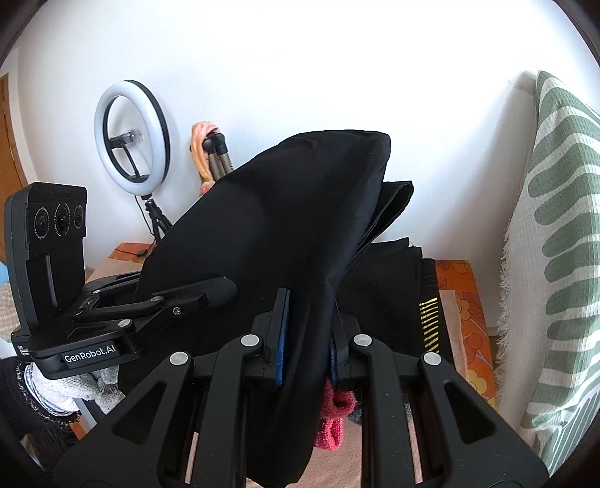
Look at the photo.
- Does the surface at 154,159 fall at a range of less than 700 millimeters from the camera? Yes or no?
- yes
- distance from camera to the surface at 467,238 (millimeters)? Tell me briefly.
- 381 millimeters from the camera.
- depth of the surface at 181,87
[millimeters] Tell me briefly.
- Roughly 326 millimeters.
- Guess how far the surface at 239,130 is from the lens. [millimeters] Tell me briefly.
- About 370 millimeters.
